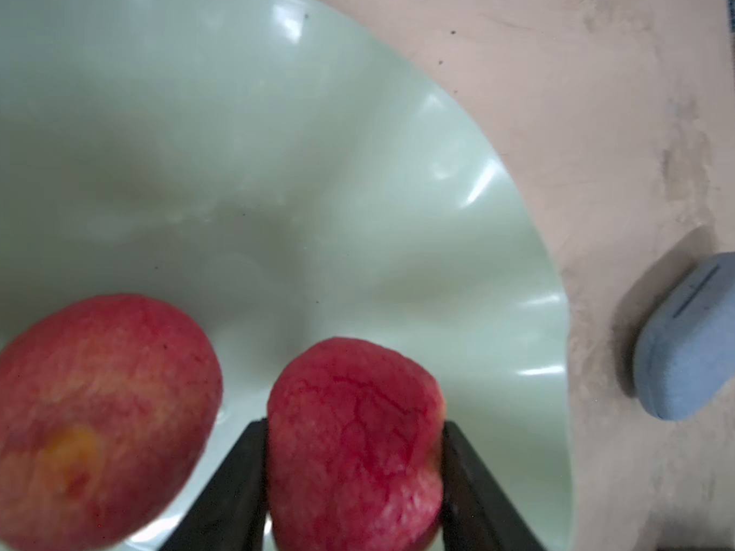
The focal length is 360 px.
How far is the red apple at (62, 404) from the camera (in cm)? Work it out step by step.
Physical size ≈ 5.0 cm
Edge pixels: (0, 353), (174, 495)
Apparent size = √((174 − 0)² + (495 − 353)²) = 225 px
Depth = focal length × physical size / apparent size = 360 × 5.0 / 225 = 8.0 cm
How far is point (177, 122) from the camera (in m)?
0.098
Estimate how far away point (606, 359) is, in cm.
24.6
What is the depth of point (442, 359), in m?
0.150
